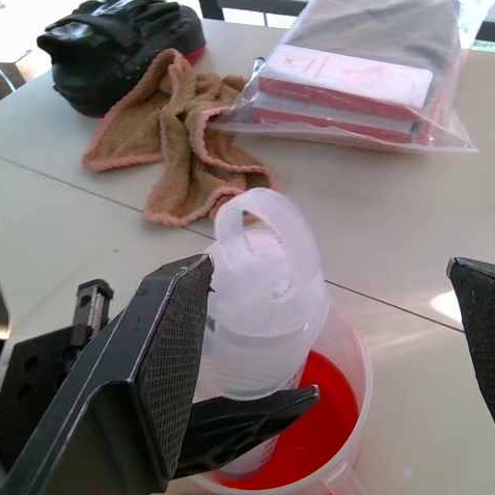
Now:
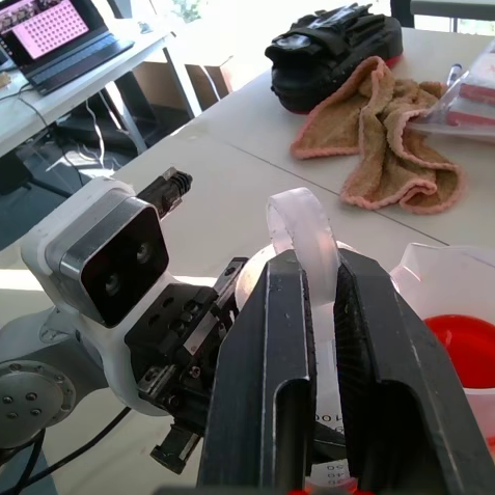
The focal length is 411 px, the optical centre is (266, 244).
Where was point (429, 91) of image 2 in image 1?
[233, 87]
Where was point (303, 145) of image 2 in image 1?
[99, 155]
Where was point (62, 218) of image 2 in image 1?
out of view
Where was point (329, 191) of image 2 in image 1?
[132, 209]
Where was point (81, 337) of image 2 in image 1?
out of view
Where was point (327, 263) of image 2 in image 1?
moved
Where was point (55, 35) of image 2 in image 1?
out of view
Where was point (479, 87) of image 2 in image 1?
[277, 81]
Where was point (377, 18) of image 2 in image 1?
[170, 6]
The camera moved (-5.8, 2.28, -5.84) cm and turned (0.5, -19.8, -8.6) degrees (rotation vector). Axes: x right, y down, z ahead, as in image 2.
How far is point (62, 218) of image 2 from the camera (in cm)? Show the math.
Match in image 1: out of view, so can't triangulate
Depth by eye ≈ 14.5 cm
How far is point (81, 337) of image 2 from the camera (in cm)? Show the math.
Match in image 1: out of view, so can't triangulate
Depth by eye ≈ 20.8 cm
